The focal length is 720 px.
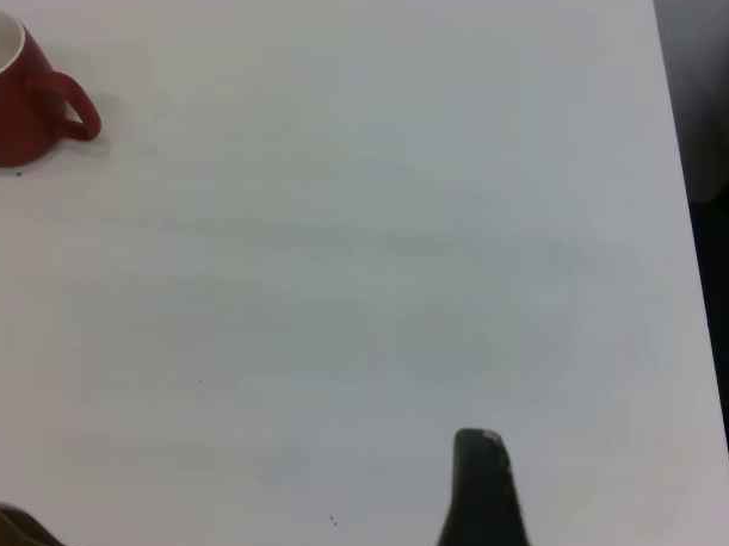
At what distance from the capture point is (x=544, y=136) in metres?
0.598

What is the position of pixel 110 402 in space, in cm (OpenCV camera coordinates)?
(-16.5, 8.4, 47.3)

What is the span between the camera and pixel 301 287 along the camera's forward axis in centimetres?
52.0

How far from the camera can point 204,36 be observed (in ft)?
2.097

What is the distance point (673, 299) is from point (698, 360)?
0.048 meters

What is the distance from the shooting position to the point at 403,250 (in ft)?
1.769

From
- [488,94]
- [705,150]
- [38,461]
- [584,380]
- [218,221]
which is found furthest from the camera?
[705,150]

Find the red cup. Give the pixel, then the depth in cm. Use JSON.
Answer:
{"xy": [17, 97], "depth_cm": 50.6}

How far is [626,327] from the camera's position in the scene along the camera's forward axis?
0.515m

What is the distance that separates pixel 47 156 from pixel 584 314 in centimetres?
42.3

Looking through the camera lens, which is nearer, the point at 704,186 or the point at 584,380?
the point at 584,380

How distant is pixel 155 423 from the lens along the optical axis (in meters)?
0.467

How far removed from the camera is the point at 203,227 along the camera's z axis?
54.2 cm

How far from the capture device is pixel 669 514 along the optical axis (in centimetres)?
45.2

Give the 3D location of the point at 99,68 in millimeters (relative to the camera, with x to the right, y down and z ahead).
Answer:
(-222, -172, 615)

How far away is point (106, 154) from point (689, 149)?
81.9 centimetres

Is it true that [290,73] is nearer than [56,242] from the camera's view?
No

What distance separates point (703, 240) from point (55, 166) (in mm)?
645
